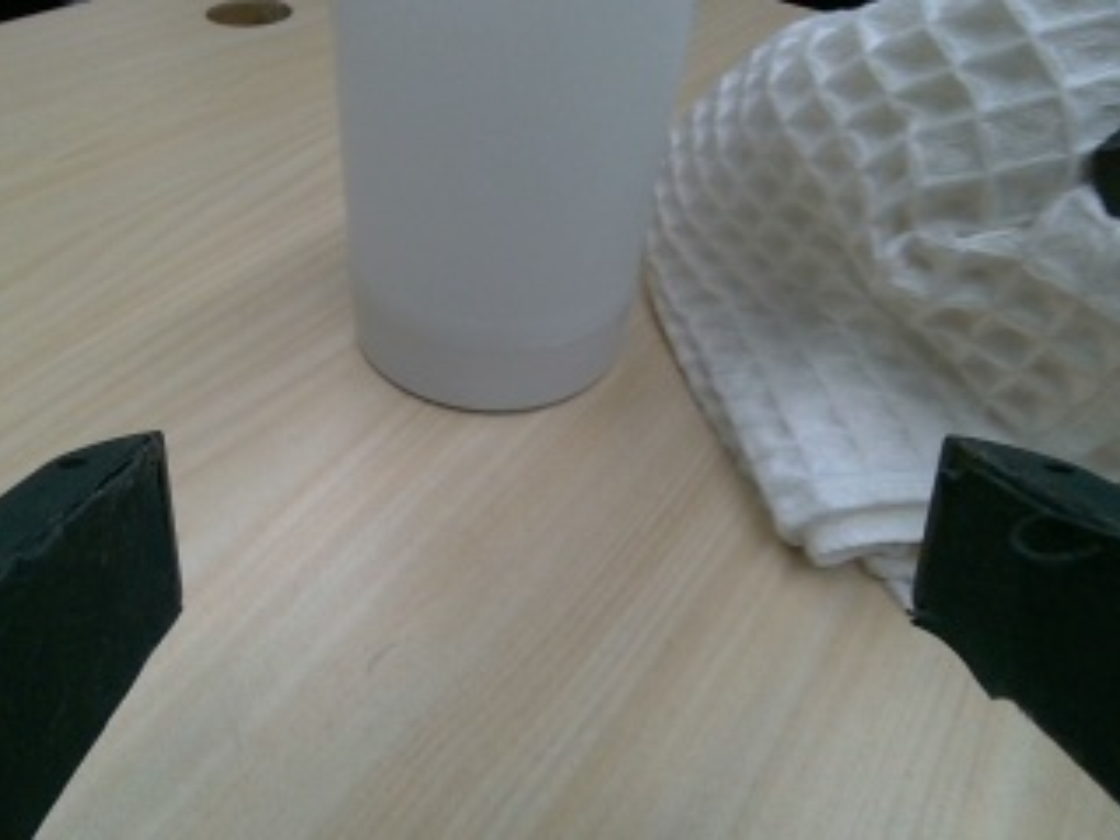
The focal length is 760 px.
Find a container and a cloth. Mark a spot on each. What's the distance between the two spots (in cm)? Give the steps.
Container: at (505, 190), depth ≈ 16.8 cm
Cloth: at (939, 281), depth ≈ 17.2 cm
Gap across the image ≈ 10.1 cm
Depth gap = 17.2 - 16.8 = 0.4 cm
Straight-line distance = √(gap across the image² + depth gap²) = √(10.1² + 0.4²) = 10.1 cm
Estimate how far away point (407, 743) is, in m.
0.147
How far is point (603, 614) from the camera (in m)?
0.168
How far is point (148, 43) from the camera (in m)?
0.402
